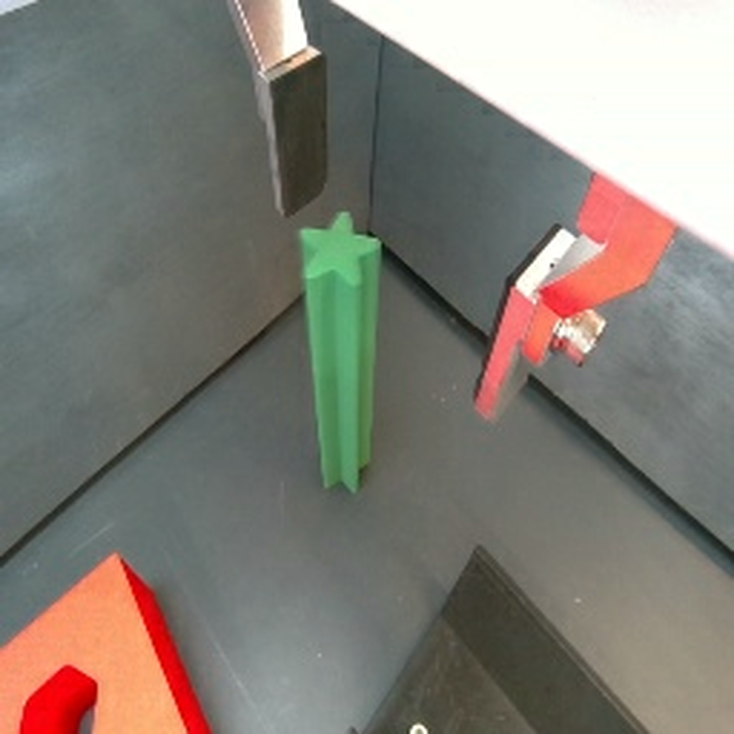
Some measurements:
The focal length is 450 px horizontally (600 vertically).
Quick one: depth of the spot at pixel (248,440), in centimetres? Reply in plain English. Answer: The distance from the camera to the spot at pixel (248,440) is 32.3 centimetres.
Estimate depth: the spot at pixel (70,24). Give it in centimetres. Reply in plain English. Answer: The camera is separated from the spot at pixel (70,24) by 28.5 centimetres.
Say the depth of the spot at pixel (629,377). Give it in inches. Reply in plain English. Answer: The estimated depth of the spot at pixel (629,377) from the camera is 11.8 inches.
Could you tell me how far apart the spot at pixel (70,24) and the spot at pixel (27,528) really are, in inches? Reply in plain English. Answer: The straight-line distance between the spot at pixel (70,24) and the spot at pixel (27,528) is 9.6 inches.
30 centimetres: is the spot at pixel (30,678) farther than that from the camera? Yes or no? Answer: no
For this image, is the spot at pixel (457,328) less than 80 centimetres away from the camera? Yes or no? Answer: yes
